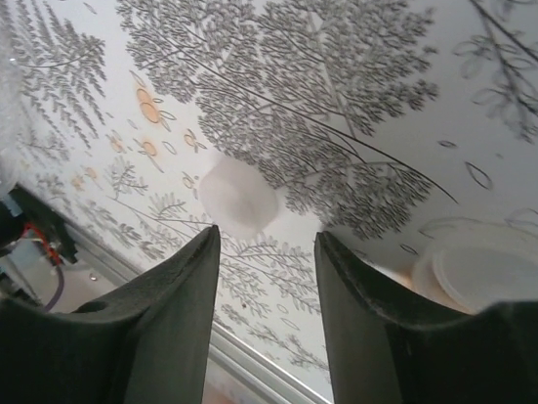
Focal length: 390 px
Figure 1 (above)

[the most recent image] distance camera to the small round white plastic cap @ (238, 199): 16.8 centimeters
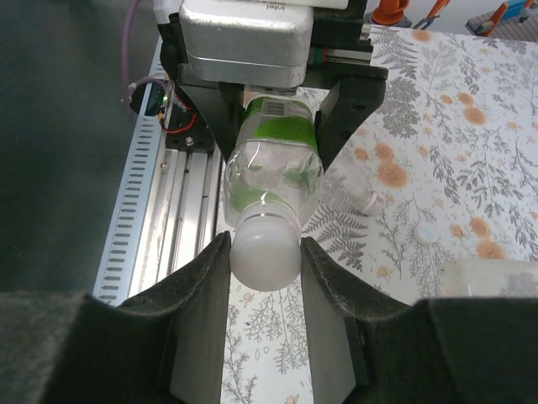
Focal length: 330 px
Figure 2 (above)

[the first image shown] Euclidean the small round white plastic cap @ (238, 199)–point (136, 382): 11.0 centimeters
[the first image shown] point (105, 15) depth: 15.2 centimeters
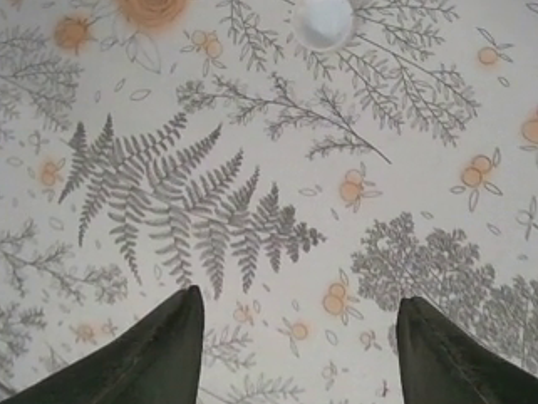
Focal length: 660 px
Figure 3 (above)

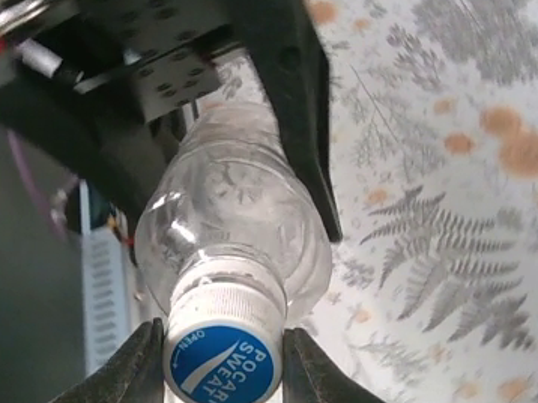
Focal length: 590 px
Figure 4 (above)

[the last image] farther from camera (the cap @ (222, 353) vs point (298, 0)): point (298, 0)
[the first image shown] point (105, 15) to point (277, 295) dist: 15.0 centimeters
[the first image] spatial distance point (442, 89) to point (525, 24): 2.1 centimeters
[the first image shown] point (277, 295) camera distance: 20.0 centimeters
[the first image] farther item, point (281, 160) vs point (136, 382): point (281, 160)
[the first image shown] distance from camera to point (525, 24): 7.4 centimeters
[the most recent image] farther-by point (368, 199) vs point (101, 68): 27.7 centimeters
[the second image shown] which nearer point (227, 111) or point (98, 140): point (227, 111)
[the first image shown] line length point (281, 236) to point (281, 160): 4.1 centimeters
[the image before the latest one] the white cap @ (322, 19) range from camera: 33.7 centimeters
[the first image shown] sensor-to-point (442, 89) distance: 9.0 centimeters
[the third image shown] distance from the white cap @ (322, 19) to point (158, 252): 15.5 centimeters
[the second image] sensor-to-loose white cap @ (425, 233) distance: 44.6 centimeters
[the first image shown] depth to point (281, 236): 16.6 centimeters
